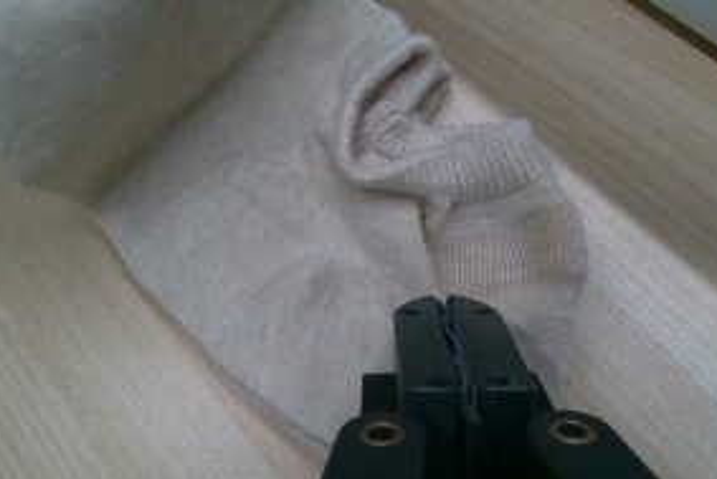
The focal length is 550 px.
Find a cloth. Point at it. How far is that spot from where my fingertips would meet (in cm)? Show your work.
Where the fingertips would meet: pixel (437, 336), depth ≈ 11.2 cm
Cloth: pixel (307, 209), depth ≈ 11.8 cm
Ahead = object depth − fingertip depth = 11.8 − 11.2 = 0.6 cm
Right of the fingertips ≈ -2.7 cm
Down from the fingertips ≈ -2.7 cm
Straight-line distance = √(ahead² + right² + down²) = √(0.6² + (-2.7)² + (-2.7)²) = 3.9 cm
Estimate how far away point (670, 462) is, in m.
0.106
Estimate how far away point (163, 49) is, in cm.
11.5
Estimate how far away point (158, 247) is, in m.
0.128
